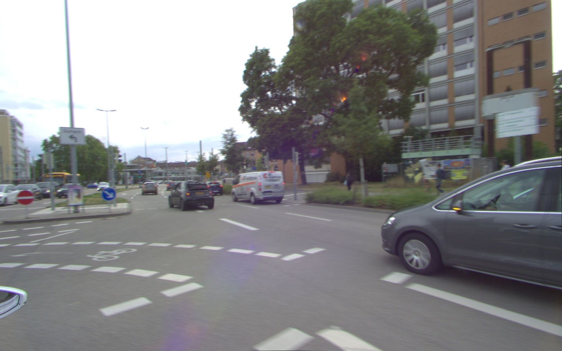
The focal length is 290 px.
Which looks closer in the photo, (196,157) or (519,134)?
(519,134)

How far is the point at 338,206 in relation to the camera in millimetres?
14461

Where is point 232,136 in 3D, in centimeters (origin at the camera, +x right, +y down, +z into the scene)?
(-528, -459, 3088)

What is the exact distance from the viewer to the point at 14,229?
31.5 ft

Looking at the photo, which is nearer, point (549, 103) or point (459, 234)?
point (459, 234)

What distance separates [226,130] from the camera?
30842mm

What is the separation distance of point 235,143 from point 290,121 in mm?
6087

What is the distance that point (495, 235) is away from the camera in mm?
3631

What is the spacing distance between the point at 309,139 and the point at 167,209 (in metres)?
16.0

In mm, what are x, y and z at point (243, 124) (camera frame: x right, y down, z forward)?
(-4786, -6856, 36215)

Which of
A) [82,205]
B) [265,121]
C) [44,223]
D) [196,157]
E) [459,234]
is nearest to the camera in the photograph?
[459,234]

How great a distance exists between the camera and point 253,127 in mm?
33715

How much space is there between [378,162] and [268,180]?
711 inches

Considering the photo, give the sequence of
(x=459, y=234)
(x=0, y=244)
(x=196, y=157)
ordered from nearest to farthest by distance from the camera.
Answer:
(x=459, y=234), (x=0, y=244), (x=196, y=157)

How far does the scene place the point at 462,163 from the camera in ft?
63.3

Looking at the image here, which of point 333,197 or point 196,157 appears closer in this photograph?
point 333,197

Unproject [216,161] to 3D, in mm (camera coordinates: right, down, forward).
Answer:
(-9287, -2727, 41090)

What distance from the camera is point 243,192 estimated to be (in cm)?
1886

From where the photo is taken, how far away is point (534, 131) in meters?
8.39

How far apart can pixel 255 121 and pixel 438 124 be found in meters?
31.4

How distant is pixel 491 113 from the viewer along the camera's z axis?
926 inches

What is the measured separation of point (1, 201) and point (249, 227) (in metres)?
23.3

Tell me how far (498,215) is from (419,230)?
3.39 ft
